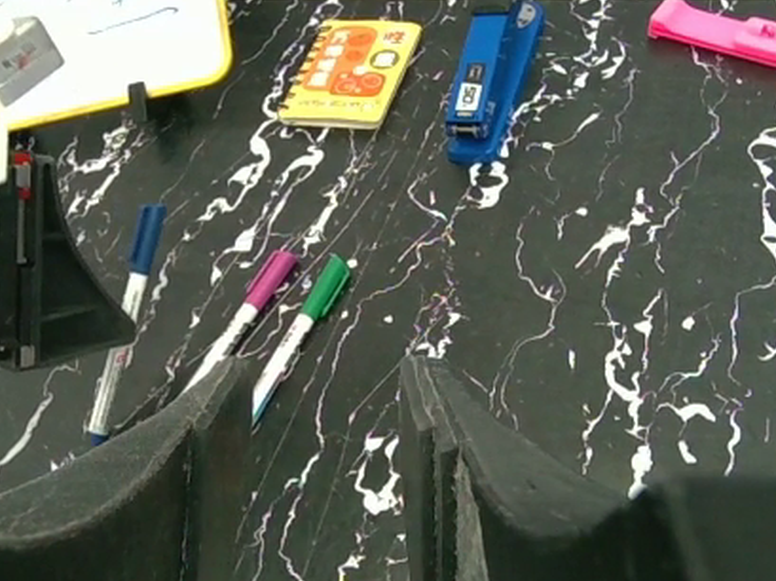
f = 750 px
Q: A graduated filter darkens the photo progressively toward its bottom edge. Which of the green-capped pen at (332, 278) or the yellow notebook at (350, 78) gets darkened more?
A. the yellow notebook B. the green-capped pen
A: B.
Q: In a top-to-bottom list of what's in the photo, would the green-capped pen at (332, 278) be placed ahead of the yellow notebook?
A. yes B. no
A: B.
